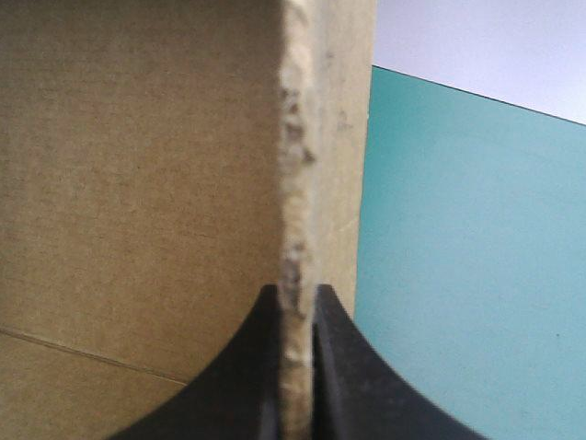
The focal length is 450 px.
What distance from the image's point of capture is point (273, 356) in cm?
8.5

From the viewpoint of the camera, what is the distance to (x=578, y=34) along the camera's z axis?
0.47 m

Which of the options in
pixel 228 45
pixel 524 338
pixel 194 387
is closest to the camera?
pixel 194 387

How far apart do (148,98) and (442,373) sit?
0.31m

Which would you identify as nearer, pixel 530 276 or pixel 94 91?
pixel 94 91

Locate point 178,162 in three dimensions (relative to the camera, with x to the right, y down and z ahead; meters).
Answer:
(-0.049, -0.025, 0.193)

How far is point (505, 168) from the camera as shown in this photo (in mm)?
434

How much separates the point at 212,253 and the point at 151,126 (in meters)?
0.06

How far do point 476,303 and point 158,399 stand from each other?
0.28m

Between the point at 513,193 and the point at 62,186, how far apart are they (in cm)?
37.6

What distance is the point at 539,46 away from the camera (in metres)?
0.47

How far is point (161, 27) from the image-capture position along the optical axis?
7.19 inches

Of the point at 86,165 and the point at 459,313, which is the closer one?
the point at 86,165

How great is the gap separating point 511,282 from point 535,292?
0.78 inches

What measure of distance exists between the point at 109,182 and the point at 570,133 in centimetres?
42.3

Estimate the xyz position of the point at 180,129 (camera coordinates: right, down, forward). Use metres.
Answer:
(-0.047, -0.038, 0.190)

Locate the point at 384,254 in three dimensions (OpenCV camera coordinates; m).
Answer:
(0.084, 0.031, 0.419)

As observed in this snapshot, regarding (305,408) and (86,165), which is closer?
(305,408)

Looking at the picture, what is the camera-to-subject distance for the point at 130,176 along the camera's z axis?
0.655 ft

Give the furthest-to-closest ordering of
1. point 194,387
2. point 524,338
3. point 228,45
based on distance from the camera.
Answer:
point 524,338
point 228,45
point 194,387

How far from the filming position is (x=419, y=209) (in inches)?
17.04

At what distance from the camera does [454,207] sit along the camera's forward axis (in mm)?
428

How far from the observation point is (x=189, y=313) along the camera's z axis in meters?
0.20
